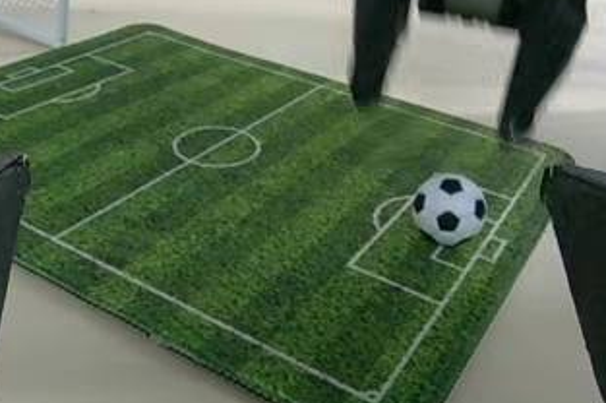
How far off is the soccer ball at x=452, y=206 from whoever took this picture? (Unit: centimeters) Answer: Around 23.3 cm.
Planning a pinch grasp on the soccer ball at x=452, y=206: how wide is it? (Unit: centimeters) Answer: About 2.2 cm.
